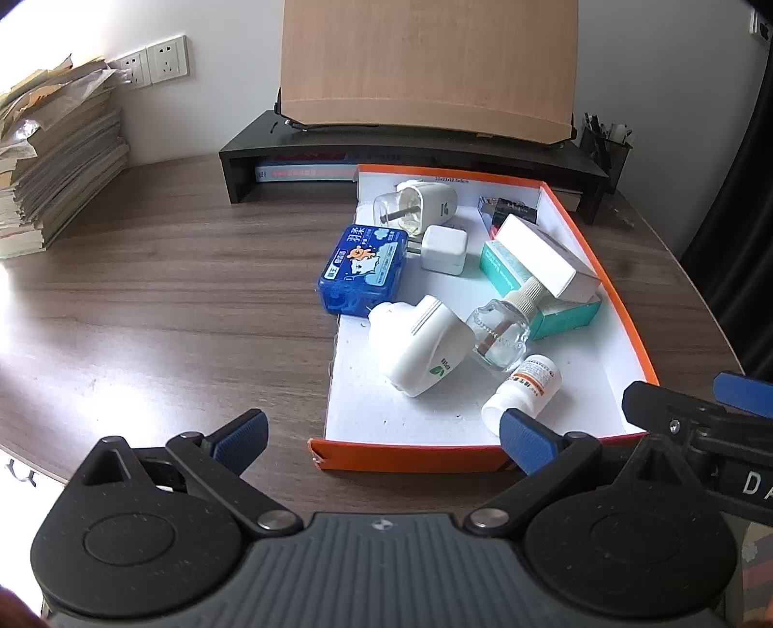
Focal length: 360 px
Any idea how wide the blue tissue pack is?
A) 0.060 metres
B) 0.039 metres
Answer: A
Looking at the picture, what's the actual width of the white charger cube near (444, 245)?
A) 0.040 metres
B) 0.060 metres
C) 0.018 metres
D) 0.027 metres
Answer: A
